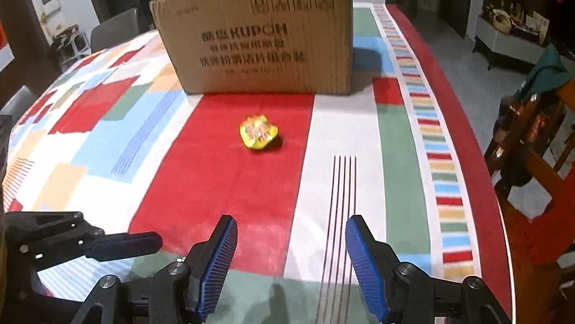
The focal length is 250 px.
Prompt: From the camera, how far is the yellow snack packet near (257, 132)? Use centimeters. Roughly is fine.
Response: 24 centimeters.

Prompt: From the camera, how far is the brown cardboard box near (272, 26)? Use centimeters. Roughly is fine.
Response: 23 centimeters.

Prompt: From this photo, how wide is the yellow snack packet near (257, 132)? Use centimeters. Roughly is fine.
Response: 3 centimeters.

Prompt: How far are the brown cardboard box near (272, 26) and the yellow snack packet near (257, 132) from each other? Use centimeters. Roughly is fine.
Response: 11 centimeters.

